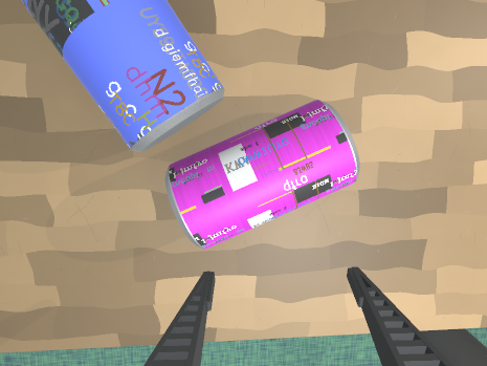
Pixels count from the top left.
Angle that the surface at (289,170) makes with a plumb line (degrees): 86°
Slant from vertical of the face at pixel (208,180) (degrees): 61°
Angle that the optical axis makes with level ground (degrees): 77°
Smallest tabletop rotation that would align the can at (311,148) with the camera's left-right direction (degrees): 24°
